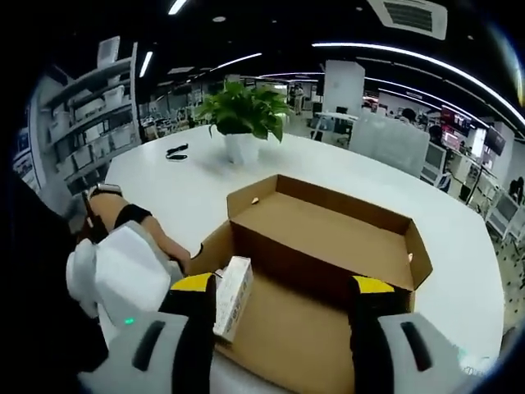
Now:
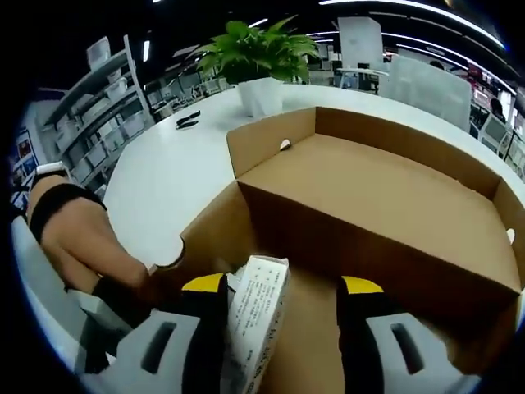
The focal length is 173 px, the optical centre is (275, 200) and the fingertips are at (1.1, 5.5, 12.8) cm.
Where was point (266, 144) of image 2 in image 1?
[246, 201]
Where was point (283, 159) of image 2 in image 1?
[254, 210]
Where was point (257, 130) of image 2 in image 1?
[242, 194]
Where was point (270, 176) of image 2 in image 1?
[248, 220]
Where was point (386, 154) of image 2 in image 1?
[319, 209]
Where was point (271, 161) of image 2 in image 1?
[247, 210]
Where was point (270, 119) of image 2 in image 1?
[249, 186]
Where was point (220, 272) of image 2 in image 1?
[210, 271]
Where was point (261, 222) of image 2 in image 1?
[239, 242]
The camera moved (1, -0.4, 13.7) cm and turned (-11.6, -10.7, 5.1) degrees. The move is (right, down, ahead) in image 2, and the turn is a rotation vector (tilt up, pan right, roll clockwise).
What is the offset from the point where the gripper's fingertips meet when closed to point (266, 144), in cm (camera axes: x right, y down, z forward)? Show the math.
Match in image 1: (246, 201)
Lens distortion: too large to triangulate
Depth ≈ 15.4 cm
Right of the camera ≈ -0.8 cm
Down from the camera ≈ -5.2 cm
Offset = (right, down, depth) - fingertips = (-0.8, -5.2, 15.4) - (1.1, 5.5, 12.8) = (-1.9, -10.7, 2.6) cm
Between the fingers? no
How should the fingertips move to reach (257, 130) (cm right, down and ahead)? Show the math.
Match in image 1: (242, 194)
Lens distortion: too large to triangulate
Depth ≈ 14.2 cm
Right of the camera ≈ -1.6 cm
Down from the camera ≈ -6.0 cm
Offset = (right, down, depth) - fingertips = (-1.6, -6.0, 14.2) - (1.1, 5.5, 12.8) = (-2.7, -11.5, 1.4) cm
Between the fingers? no
